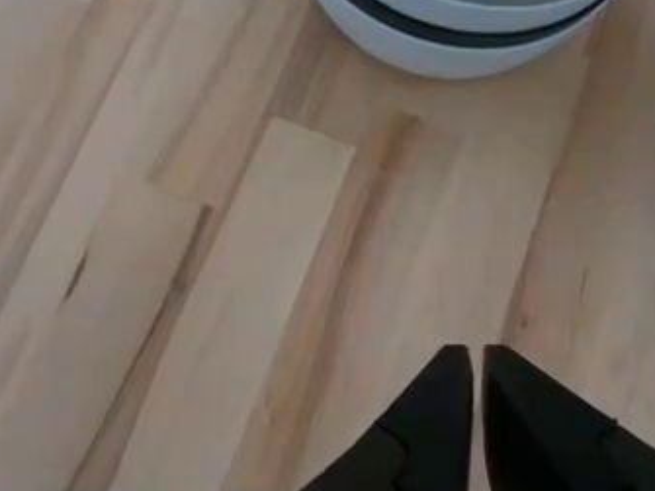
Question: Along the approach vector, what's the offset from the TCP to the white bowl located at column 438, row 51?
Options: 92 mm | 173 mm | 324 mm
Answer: 173 mm

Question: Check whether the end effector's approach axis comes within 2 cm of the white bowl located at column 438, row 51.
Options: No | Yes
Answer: No

